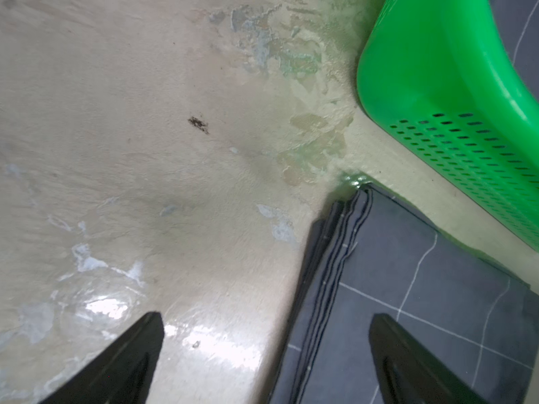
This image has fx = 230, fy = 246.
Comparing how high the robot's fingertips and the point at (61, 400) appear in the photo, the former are higher.
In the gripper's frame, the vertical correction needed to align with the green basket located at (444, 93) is 0.08 m up.
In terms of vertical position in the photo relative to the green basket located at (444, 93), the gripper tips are further down.
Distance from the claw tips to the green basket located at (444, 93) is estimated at 0.13 m.
